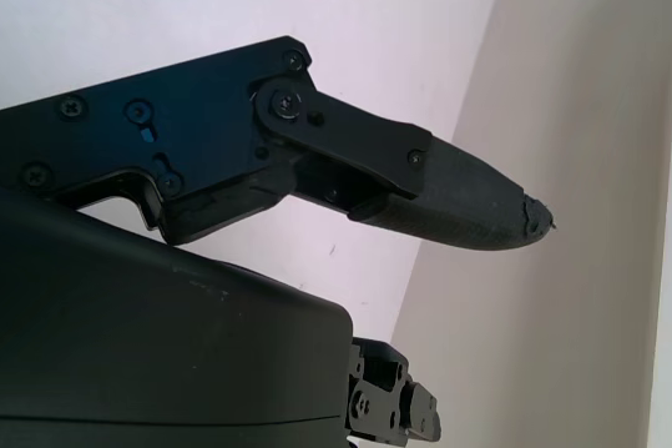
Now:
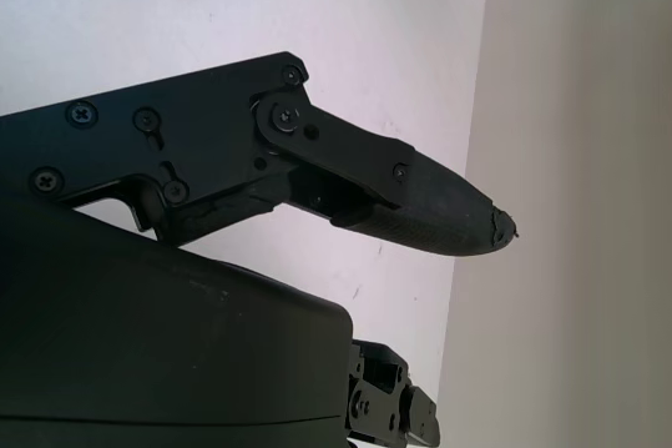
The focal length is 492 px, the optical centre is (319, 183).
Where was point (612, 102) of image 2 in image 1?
[591, 141]
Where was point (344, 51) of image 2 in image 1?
[326, 51]
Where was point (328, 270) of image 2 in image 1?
[275, 262]
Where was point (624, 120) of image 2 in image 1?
[598, 160]
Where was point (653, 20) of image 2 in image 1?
[645, 67]
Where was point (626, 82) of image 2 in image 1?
[608, 124]
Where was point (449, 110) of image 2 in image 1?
[430, 123]
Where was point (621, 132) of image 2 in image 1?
[594, 172]
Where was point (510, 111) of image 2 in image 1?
[492, 133]
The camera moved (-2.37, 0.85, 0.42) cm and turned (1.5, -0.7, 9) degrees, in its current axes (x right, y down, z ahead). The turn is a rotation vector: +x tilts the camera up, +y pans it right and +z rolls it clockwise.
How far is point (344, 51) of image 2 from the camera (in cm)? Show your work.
Match in image 1: (326, 51)
Lens distortion: small
Corrected for the turn = (326, 51) rotated by (-1.5, 0.7, -9) degrees = (312, 65)
Disparity in x = 312 - 344 = -32 px
Pixels from centre = 312 - 319 = -7 px
Depth = (focal length × move right - pixels from centre × move ahead) / disparity = (492 × (-2.37) - (-7) × 0.42) / (-32) = (-1166.04 - (-2.94)) / (-32) = -1163.1 / (-32) = 36.3 cm
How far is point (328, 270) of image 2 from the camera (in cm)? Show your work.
Match in image 1: (275, 262)
Lens distortion: small
Corrected for the turn = (275, 262) rotated by (-1.5, 0.7, -9) degrees = (295, 281)
Disparity in x = 295 - 328 = -33 px
Pixels from centre = 295 - 319 = -24 px
Depth = (focal length × move right - pixels from centre × move ahead) / disparity = (492 × (-2.37) - (-24) × 0.42) / (-33) = (-1166.04 - (-10.08)) / (-33) = -1155.96 / (-33) = 35.0 cm
